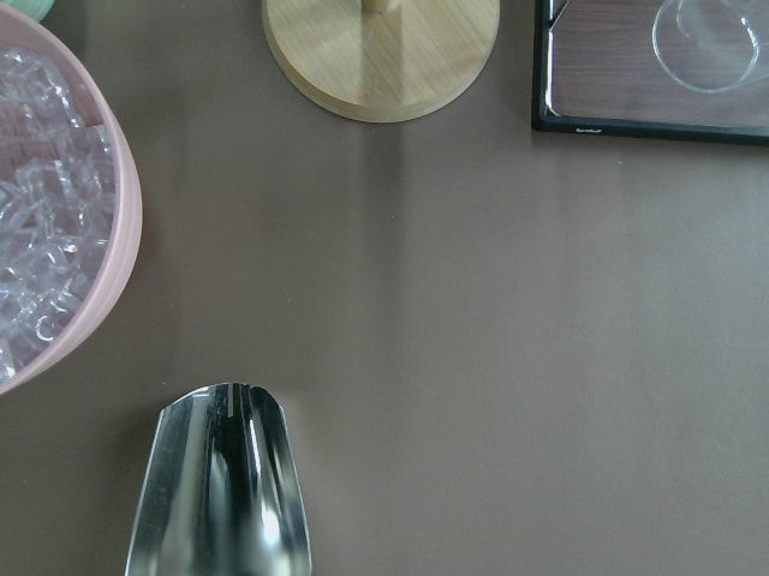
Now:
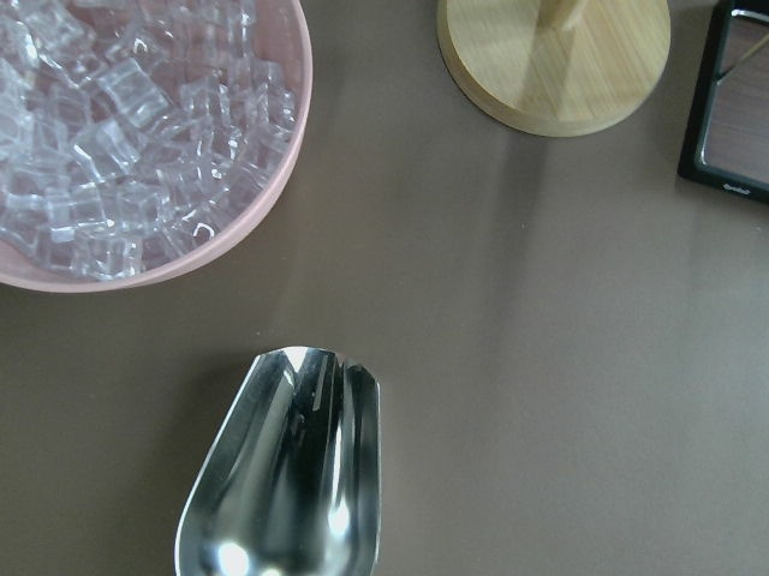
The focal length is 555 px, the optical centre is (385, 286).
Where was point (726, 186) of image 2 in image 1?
[578, 130]
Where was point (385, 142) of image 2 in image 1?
[242, 166]
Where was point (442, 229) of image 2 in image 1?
[317, 239]
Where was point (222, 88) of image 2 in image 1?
[57, 162]
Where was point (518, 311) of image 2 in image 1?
[406, 299]
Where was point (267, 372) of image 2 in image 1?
[177, 421]
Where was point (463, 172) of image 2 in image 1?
[324, 177]
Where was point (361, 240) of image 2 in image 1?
[241, 269]
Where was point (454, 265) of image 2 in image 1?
[336, 271]
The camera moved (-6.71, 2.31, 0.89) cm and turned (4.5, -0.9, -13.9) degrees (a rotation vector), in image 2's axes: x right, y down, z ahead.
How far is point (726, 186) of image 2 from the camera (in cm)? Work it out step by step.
Match in image 1: (578, 130)
Lens distortion: small
With the camera's turn undone = (578, 130) rotated by (-4.5, 0.9, 13.9) degrees = (611, 226)
Disparity in x = 611 - 726 = -115 px
Pixels from centre = 611 - 385 = 226 px
Depth = (focal length × move right - pixels from centre × move ahead) / disparity = (555 × (-6.71) - 226 × 0.89) / (-115) = (-3724.05 - 201.14) / (-115) = -3925.19 / (-115) = 34.1 cm
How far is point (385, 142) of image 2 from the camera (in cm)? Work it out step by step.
Match in image 1: (242, 166)
Lens distortion: small
With the camera's turn undone = (242, 166) rotated by (-4.5, 0.9, 13.9) degrees = (280, 182)
Disparity in x = 280 - 385 = -105 px
Pixels from centre = 280 - 385 = -105 px
Depth = (focal length × move right - pixels from centre × move ahead) / disparity = (555 × (-6.71) - (-105) × 0.89) / (-105) = (-3724.05 - (-93.45)) / (-105) = -3630.6 / (-105) = 34.6 cm
